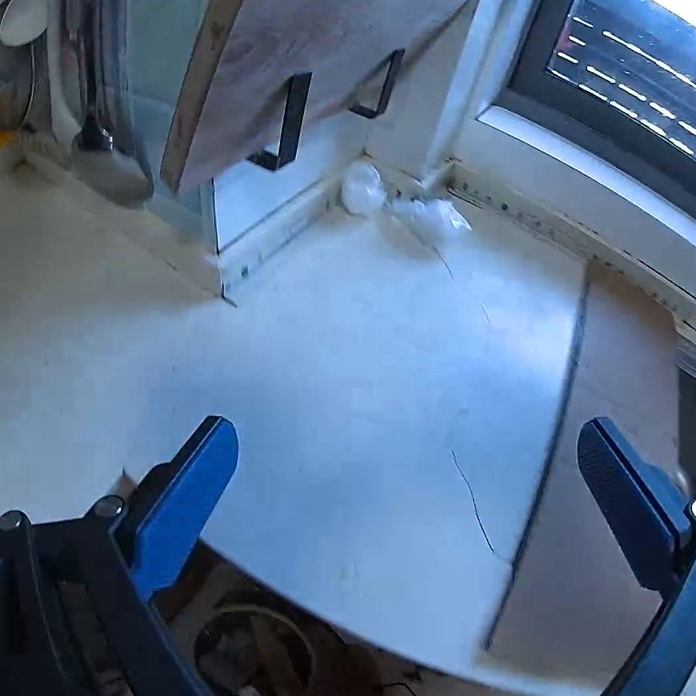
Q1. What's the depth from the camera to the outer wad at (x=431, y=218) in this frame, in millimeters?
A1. 492 mm.

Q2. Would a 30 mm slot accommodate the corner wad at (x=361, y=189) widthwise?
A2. No.

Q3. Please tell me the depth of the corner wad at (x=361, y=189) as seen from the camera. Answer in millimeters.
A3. 481 mm.

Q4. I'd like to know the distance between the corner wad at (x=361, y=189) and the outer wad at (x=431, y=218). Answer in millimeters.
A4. 92 mm.

